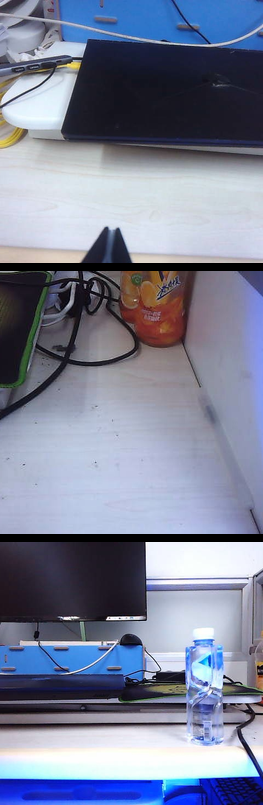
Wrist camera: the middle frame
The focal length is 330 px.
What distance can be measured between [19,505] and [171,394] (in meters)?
0.196

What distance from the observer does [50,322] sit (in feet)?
1.488

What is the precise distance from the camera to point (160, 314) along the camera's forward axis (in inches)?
16.52

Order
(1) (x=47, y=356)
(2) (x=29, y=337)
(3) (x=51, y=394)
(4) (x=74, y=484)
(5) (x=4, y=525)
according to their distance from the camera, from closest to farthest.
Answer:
(5) (x=4, y=525), (4) (x=74, y=484), (2) (x=29, y=337), (3) (x=51, y=394), (1) (x=47, y=356)

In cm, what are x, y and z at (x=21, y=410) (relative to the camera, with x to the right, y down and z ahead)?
(-11.0, 0.7, 33.3)

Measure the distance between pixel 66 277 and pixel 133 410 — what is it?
0.261 m

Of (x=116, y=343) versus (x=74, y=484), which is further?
(x=116, y=343)

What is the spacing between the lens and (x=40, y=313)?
35.2 cm

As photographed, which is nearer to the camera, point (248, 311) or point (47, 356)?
point (248, 311)

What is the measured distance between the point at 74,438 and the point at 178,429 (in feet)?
0.329

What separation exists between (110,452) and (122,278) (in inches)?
10.93

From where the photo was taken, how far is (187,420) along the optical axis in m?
0.335

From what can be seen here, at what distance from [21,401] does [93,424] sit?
81 mm

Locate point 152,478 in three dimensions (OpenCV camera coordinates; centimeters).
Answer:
(1.8, 6.3, 27.5)

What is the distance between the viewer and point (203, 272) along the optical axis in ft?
1.232

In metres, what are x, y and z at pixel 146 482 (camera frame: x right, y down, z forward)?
(0.012, 0.065, 0.272)

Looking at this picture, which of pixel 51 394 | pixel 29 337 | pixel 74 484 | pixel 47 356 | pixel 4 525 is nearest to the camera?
pixel 4 525

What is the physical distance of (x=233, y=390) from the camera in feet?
0.964

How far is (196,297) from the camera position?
15.68 inches

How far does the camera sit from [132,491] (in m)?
0.264

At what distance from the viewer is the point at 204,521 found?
0.246 metres

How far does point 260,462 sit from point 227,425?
0.066 metres

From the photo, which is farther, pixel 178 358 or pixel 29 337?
pixel 178 358
